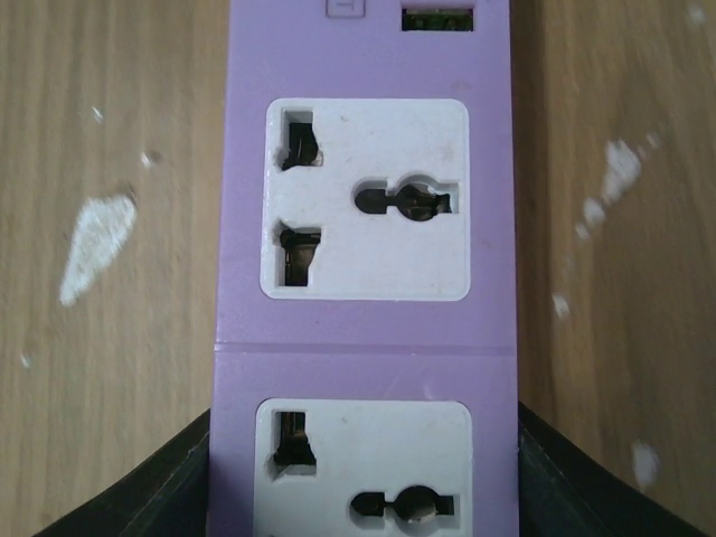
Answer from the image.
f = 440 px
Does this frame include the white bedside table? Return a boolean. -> false
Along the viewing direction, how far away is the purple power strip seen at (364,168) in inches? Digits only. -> 2.8
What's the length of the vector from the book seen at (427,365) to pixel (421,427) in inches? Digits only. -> no book visible
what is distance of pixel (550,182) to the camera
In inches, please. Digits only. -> 4.0
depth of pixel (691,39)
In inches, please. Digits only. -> 4.1
